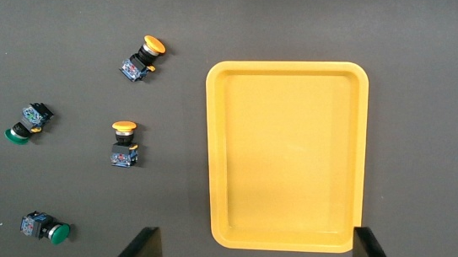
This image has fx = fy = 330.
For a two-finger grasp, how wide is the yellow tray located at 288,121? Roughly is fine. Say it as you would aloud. two hundred sixty-three millimetres
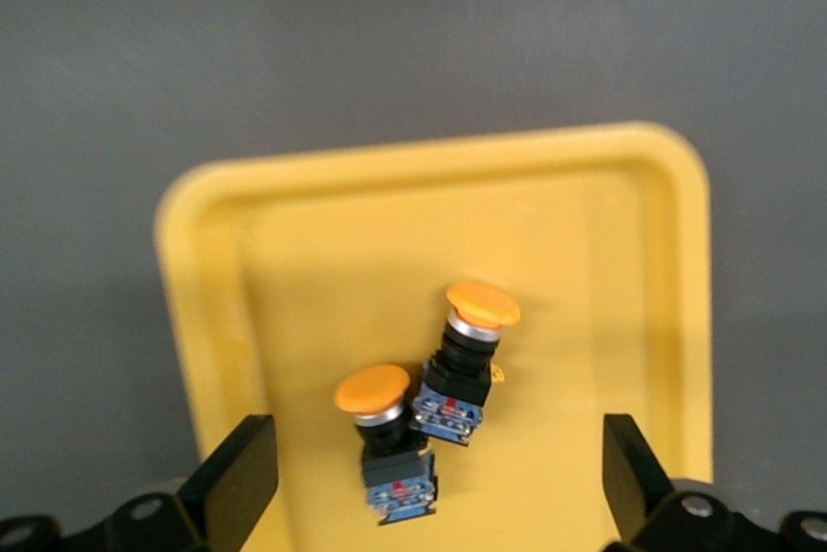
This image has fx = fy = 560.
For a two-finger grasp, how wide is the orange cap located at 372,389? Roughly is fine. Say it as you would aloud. thirty-nine millimetres
